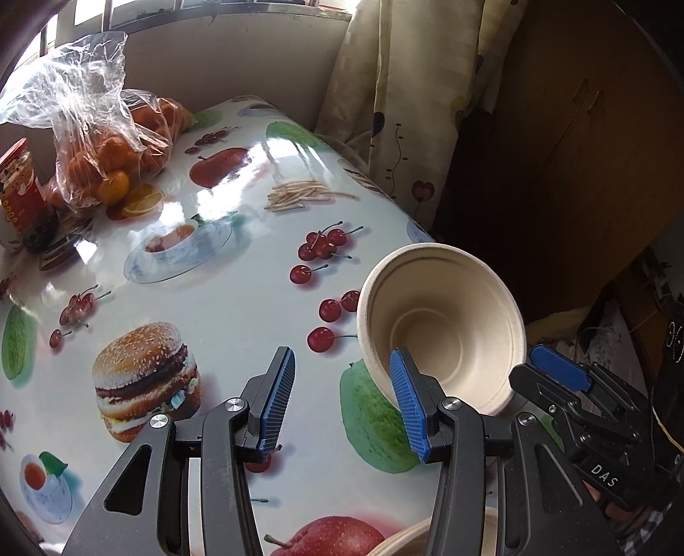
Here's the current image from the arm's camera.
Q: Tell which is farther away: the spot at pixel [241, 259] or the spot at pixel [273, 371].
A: spot at pixel [241, 259]
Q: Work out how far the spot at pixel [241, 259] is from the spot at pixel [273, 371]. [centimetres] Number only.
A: 13.6
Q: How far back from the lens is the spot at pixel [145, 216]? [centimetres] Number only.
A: 21.2
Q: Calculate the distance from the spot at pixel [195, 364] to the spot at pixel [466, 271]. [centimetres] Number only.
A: 21.4
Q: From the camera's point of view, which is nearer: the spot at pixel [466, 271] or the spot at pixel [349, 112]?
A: spot at pixel [466, 271]
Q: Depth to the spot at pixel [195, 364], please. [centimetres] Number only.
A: 15.8
